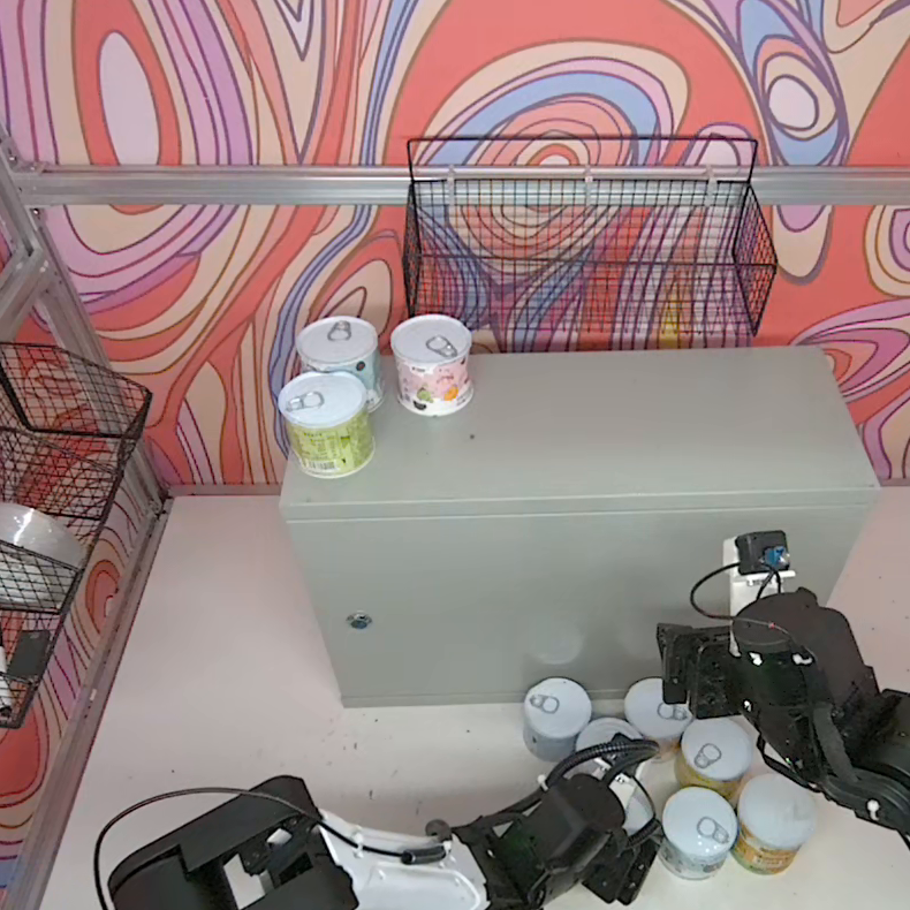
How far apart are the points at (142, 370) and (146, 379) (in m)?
0.014
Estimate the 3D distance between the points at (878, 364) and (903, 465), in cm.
21.6
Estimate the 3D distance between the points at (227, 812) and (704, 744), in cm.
55.6
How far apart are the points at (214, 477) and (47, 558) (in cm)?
55.6
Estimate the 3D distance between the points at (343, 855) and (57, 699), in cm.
69.1
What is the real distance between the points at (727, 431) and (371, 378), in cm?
34.1
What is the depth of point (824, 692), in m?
0.522
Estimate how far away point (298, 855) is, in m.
0.506
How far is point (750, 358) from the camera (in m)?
0.892
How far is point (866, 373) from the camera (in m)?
1.152
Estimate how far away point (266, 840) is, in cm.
52.1
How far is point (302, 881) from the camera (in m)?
0.468
